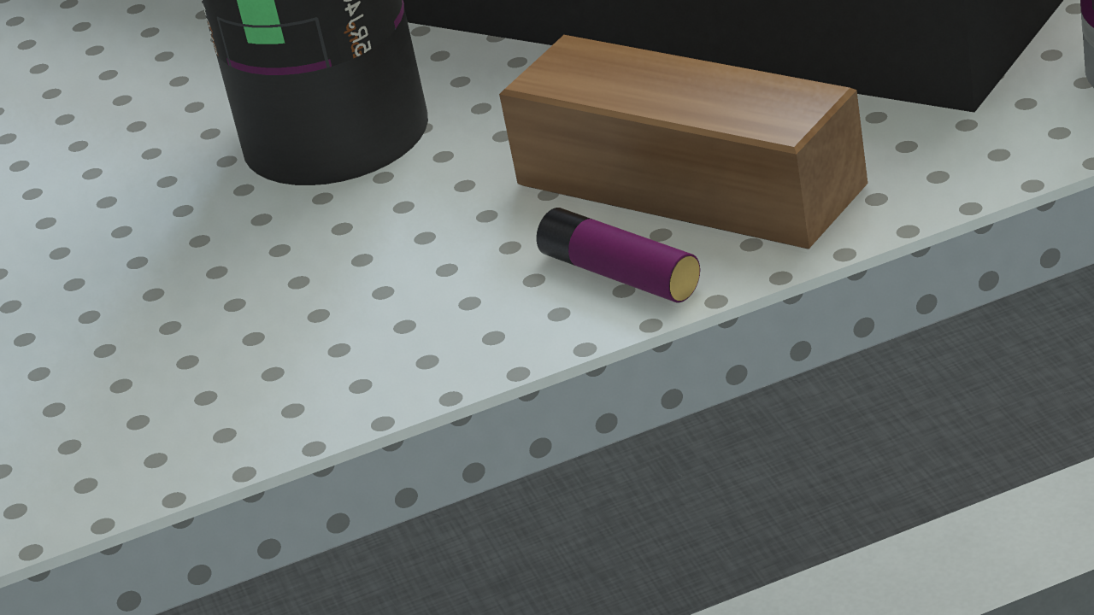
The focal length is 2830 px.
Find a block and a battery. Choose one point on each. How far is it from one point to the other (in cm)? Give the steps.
Block: pixel (686, 139), depth ~ 80.0 cm
Battery: pixel (618, 254), depth ~ 79.2 cm
Offset across the image ~ 3.8 cm
Depth offset = 80.0 - 79.2 = 0.8 cm
Distance = sqrt(offset across the image**2 + depth offset**2) = sqrt(3.8**2 + 0.8**2) = 3.9 cm
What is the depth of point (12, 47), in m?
0.980
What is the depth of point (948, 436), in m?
1.971
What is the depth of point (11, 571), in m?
0.740
